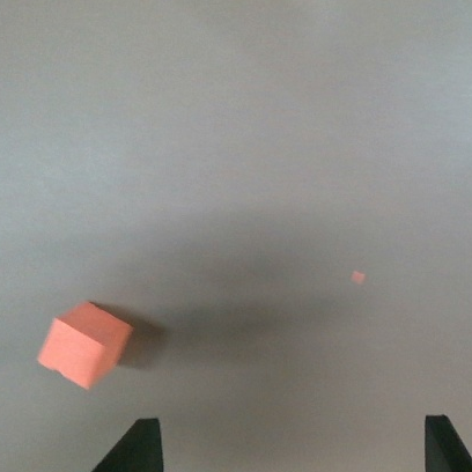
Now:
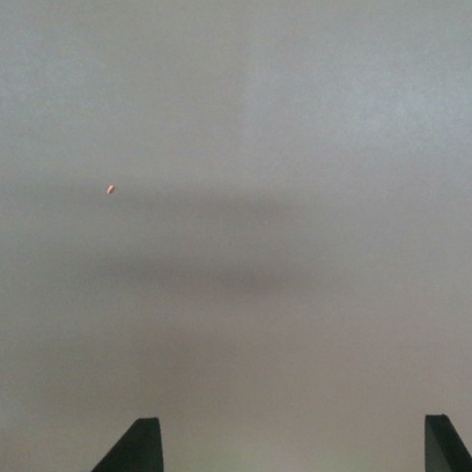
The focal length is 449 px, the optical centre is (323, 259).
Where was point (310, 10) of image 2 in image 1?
out of view
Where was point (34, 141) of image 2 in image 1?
[264, 240]
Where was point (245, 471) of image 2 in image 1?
out of view
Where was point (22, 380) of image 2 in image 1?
out of view
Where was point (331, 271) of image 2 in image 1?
out of view
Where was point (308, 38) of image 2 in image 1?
out of view
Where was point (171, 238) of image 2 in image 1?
[438, 326]
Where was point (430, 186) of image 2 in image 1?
out of view
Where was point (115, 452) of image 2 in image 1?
on the gripper
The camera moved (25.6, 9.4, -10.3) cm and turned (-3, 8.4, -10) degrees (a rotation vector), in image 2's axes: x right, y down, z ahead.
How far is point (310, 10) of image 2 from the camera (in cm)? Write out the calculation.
Match in image 1: out of view, so can't triangulate
Estimated depth ≈ 55.5 cm
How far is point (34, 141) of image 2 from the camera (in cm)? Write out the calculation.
Match in image 1: (264, 240)
Lens distortion: small
With the camera's turn undone = (264, 240) rotated by (3, -8.4, 10) degrees = (202, 199)
Disparity in x = 202 - 34 = 168 px
Pixels from centre = 202 - 323 = -121 px
Depth = (focal length · move right - pixels from centre · move ahead) / disparity = (449 · 25.6 - (-121) · (-10.3)) / 168 = (11494.4 - 1246.3) / 168 = 10248.1 / 168 = 61.0 cm
